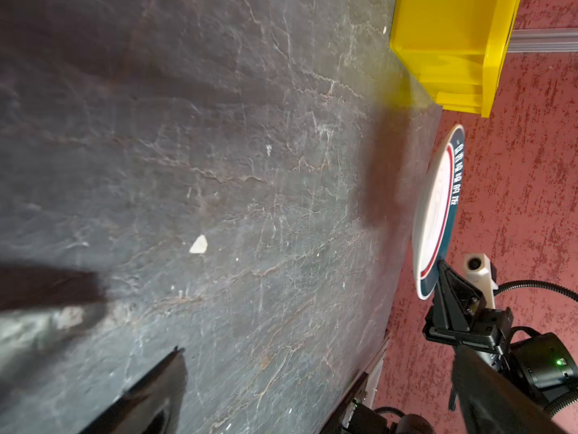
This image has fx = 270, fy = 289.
Camera-to-point (556, 341) range? Measure in centimeters. A rough figure will do.
Answer: Around 32 cm
closer to camera: point (70, 420) or point (286, 224)?
Answer: Point (70, 420)
Estimate how far point (365, 34) lies from point (70, 420) in the physical scene. Measure in centimeters. A rough figure will do.
Answer: Around 27 cm
whats closer to the camera point (278, 159) or point (365, 34)
Answer: Point (278, 159)
Estimate how far from the lens point (304, 180) is. Measure in centimeters. A rough figure will do.
Answer: Around 19 cm
need distance point (286, 224) to point (556, 341)
Measure in centimeters. A rough figure will do.
Answer: Around 40 cm
